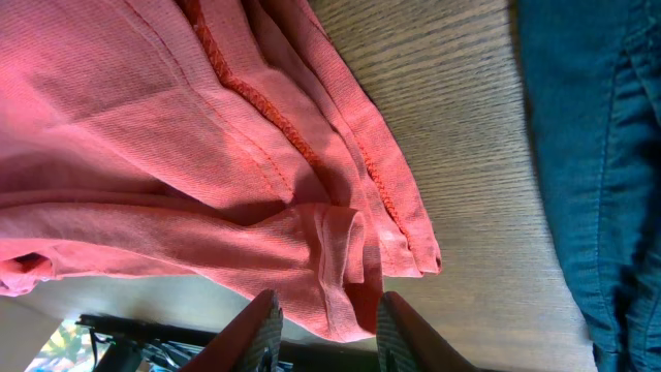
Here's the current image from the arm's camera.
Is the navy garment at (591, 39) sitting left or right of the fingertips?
right
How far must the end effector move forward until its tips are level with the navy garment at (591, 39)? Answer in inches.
0.4
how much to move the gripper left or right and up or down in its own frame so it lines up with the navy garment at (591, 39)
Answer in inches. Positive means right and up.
2.3, 2.7
